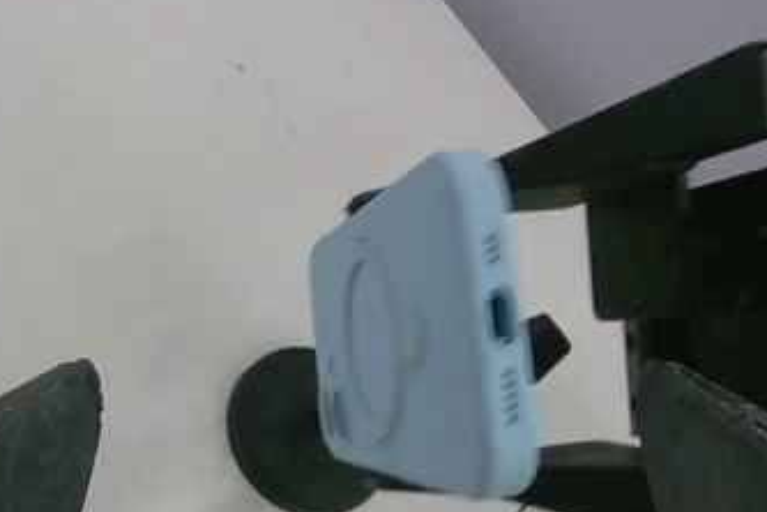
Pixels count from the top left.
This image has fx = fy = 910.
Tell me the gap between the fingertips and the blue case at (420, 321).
5.7 cm
